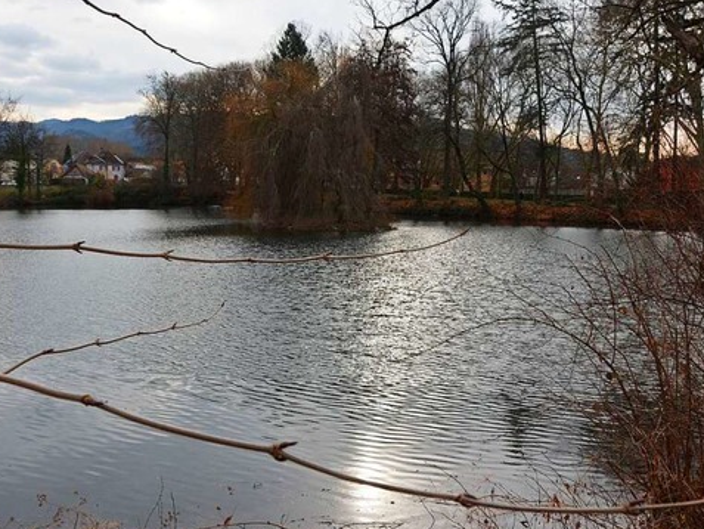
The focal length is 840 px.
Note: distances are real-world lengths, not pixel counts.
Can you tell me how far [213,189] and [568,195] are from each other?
22807 millimetres

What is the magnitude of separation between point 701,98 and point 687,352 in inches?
66.6

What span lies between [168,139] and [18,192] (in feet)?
35.4

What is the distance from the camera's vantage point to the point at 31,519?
19.2ft

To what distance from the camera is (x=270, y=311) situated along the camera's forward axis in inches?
573

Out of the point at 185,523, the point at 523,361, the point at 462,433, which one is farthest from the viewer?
the point at 523,361

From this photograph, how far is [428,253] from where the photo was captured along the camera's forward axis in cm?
2420

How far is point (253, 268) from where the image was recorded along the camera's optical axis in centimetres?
2078

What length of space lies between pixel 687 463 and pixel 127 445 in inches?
199

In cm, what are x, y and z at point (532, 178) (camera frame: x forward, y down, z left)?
(4790, -494, -1028)

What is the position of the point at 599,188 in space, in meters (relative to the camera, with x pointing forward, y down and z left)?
(5.60, -0.51, -1.65)

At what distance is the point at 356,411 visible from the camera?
8.63 meters

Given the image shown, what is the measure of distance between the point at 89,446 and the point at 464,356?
5.17m

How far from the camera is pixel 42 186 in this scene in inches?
2499

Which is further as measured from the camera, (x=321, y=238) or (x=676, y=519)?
(x=321, y=238)

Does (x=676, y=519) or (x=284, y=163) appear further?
(x=284, y=163)

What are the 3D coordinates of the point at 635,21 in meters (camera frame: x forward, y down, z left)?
(5.46, -1.58, -1.85)

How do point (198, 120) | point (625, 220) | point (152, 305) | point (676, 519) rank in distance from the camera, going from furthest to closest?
point (198, 120), point (152, 305), point (625, 220), point (676, 519)

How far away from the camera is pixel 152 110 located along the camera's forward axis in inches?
2355

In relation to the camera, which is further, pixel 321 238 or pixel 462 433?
pixel 321 238

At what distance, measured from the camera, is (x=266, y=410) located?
28.5ft

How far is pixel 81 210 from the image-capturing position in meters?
52.8

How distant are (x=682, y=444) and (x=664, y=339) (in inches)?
20.1
